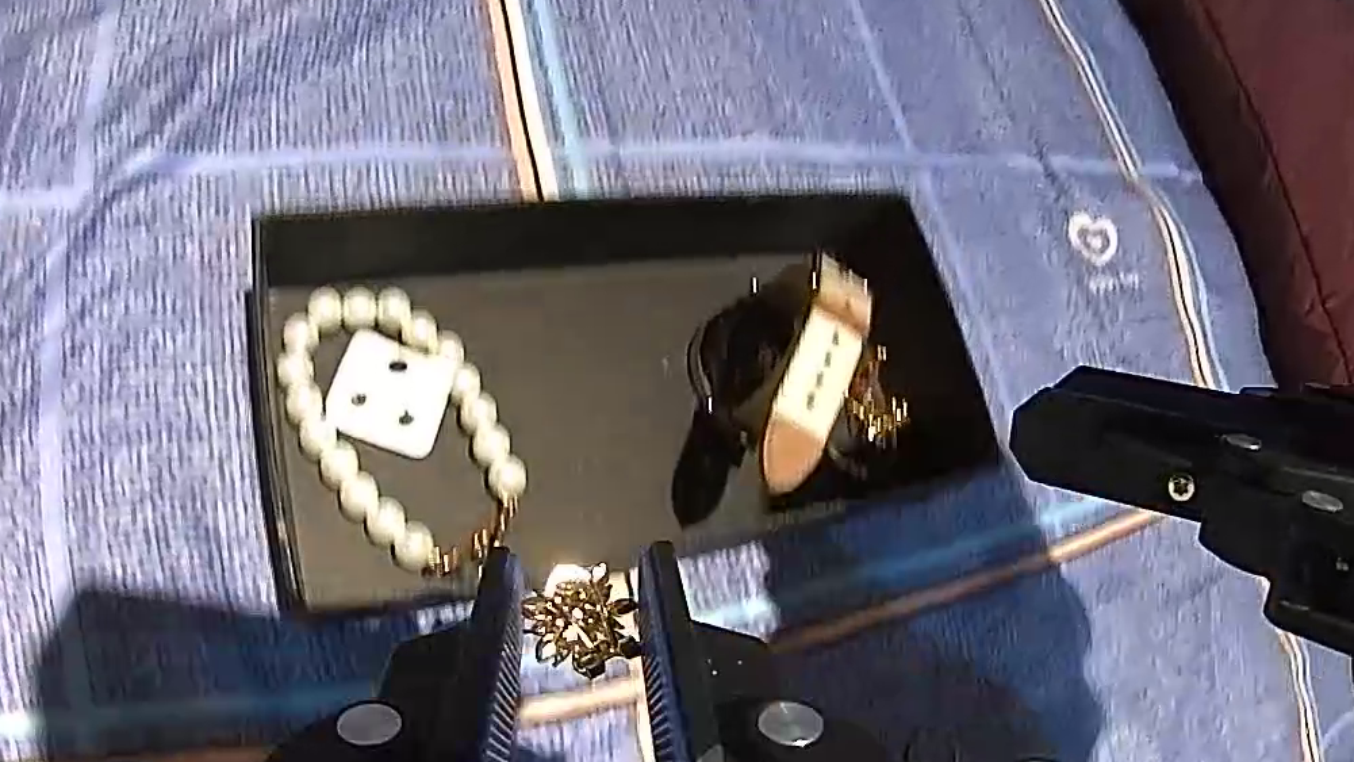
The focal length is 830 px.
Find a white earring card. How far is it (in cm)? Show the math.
Location: (388, 397)
Edges: (333, 374), (447, 410)
Span in pixels = √((447 - 333)² + (410 - 374)²) = 120 px
True span ≈ 3.1 cm
Depth = focal length · true span / span in pixels = 830 · 3.1 / 120 = 21.4 cm
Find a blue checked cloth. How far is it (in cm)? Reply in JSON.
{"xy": [45, 253], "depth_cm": 19.6}
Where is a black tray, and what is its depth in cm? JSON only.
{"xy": [586, 233], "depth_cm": 22.9}
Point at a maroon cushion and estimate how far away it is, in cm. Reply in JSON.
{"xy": [1288, 172], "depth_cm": 32.6}
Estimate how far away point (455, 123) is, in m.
0.26
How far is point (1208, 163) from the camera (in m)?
0.37
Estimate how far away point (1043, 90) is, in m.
0.35
